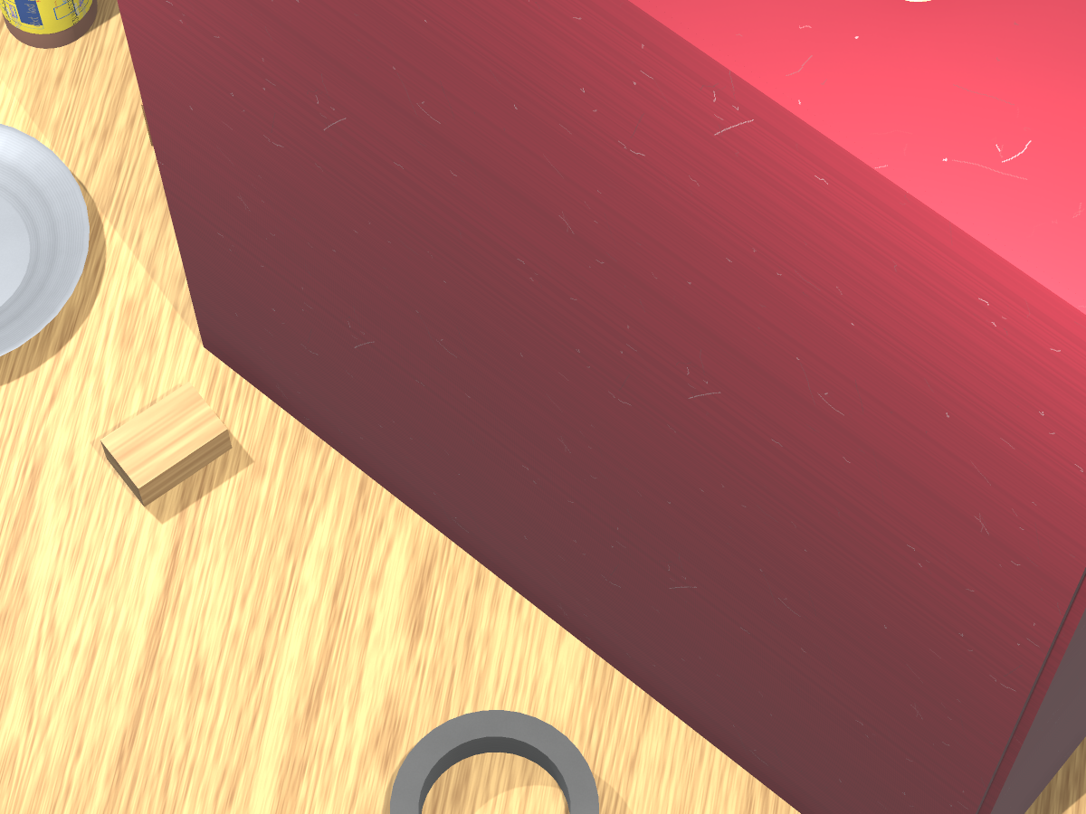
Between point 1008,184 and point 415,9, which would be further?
point 415,9

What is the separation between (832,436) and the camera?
1018 millimetres

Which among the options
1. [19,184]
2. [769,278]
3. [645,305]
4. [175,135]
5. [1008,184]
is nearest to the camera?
[1008,184]

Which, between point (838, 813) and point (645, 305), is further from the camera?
point (838, 813)

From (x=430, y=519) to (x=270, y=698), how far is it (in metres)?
0.128

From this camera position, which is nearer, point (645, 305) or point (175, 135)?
point (645, 305)

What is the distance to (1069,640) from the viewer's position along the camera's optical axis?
1.015m

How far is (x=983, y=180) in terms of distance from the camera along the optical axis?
851 millimetres

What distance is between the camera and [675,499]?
117.5 cm

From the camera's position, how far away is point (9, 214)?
152.5cm

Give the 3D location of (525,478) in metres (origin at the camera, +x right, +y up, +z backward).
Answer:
(-0.008, -0.034, -1.288)

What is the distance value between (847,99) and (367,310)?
1.456 ft

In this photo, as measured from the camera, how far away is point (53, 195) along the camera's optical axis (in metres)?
1.518

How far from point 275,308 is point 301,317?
0.080ft

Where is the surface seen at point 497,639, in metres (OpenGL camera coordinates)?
(-0.024, -0.122, -1.413)

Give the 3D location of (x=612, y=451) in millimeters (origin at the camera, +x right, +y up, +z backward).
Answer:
(30, -20, -1185)

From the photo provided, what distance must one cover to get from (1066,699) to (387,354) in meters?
0.360

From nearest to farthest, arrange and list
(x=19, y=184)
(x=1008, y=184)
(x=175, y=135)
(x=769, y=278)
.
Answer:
(x=1008, y=184), (x=769, y=278), (x=175, y=135), (x=19, y=184)

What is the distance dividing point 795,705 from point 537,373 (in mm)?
211

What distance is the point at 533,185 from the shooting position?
1038 mm

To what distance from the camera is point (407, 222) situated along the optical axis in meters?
1.153

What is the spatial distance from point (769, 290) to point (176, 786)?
0.545 meters

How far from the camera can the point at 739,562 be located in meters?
1.176
